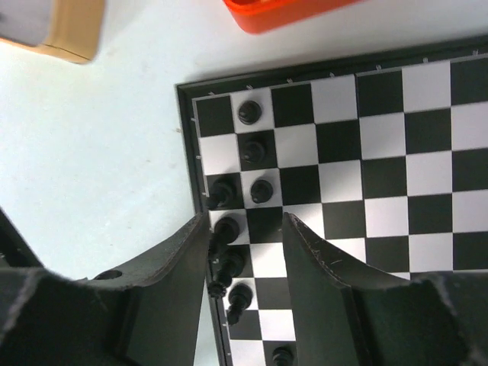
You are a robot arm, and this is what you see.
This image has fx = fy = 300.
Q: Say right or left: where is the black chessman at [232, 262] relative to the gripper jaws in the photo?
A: Left.
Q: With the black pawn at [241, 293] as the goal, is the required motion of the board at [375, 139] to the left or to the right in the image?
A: Left.
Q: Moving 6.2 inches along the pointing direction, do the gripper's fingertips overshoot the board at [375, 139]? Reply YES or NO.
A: YES.
